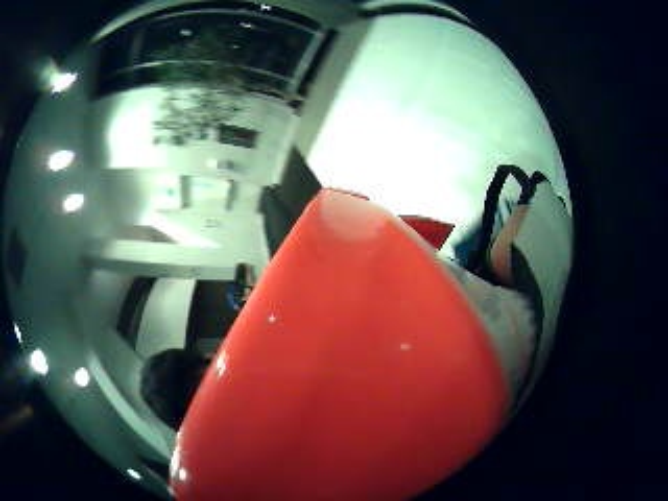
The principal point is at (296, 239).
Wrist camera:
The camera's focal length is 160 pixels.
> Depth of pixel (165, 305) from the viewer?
3.76 meters
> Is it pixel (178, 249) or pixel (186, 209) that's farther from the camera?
Pixel (186, 209)
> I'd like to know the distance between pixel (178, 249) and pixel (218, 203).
1.30 meters
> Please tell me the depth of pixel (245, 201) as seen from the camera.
3.49 meters
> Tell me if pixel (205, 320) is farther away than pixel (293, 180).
Yes
